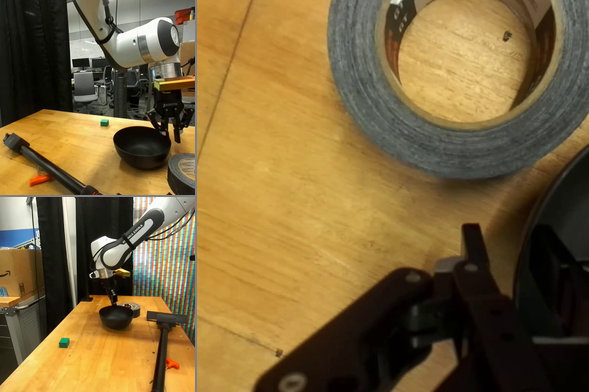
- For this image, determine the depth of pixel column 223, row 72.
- About 0.244 metres
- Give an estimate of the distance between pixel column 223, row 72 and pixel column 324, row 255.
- About 0.122 metres
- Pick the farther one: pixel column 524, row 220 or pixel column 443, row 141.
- Pixel column 524, row 220
